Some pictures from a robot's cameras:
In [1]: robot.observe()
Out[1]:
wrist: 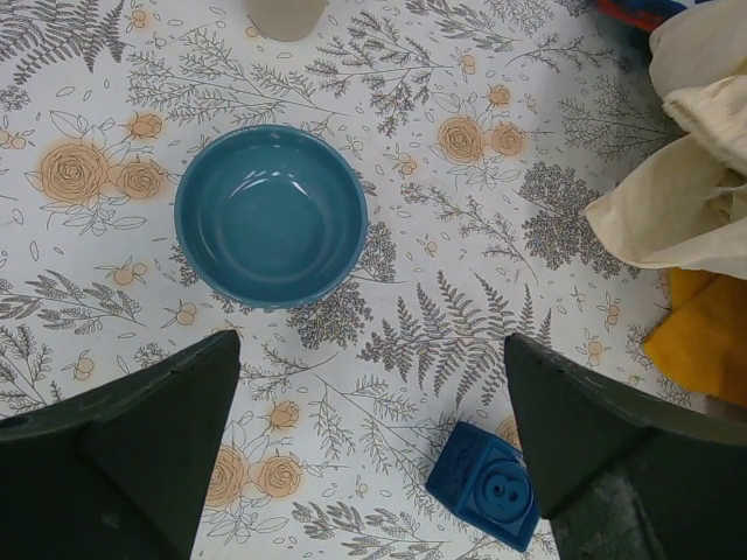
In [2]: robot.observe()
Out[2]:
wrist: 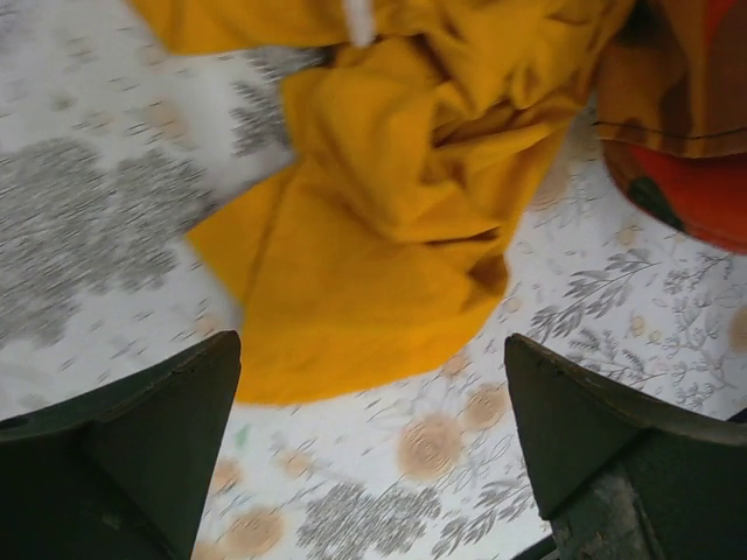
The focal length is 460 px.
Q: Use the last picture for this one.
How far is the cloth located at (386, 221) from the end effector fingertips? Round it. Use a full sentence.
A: The separation between the fingertips and the cloth located at (386, 221) measures 5 cm.
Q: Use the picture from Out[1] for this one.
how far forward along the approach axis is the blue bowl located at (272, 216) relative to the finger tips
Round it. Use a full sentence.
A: Along the tool axis, the blue bowl located at (272, 216) sits beyond the tool tip by 16 cm.
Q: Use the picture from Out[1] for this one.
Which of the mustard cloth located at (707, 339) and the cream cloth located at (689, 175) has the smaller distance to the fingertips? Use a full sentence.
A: Of the mustard cloth located at (707, 339) and the cream cloth located at (689, 175), the one the claw is nearest to is the cream cloth.
